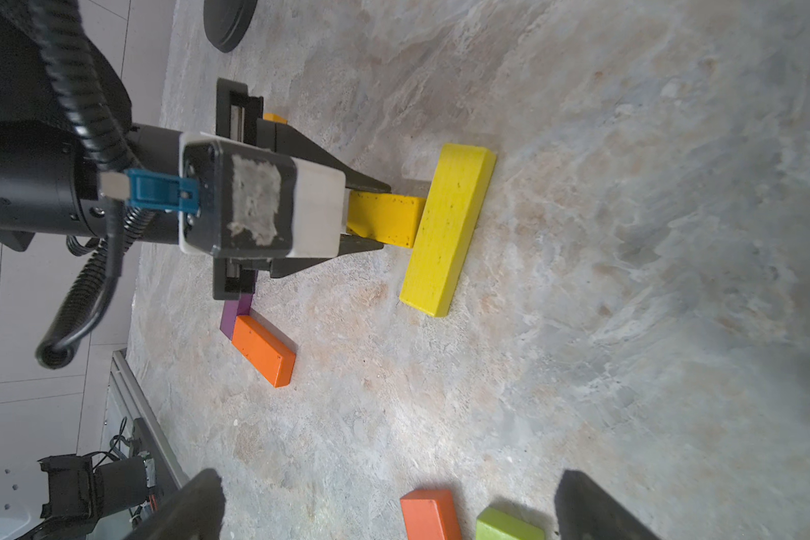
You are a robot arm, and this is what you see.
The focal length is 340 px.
<question>How far does the camera sit from the yellow block @ (466, 163)?</question>
<answer>Approx. 7.5 inches</answer>
<question>How far does the camera sit from the short orange block @ (269, 354)?</question>
<answer>Approx. 12.2 inches</answer>
<question>Do I correct left or right to get aligned with the yellow block @ (466, 163)?</question>
<answer>Right</answer>
<question>Looking at the wrist camera feed, what's the up/down separation between the yellow block @ (466, 163) and the gripper's pointing line?</question>
<answer>Up 2.4 inches</answer>
<question>Should the TCP slide left or right to align with the short orange block @ (269, 354)?</question>
<answer>Left</answer>
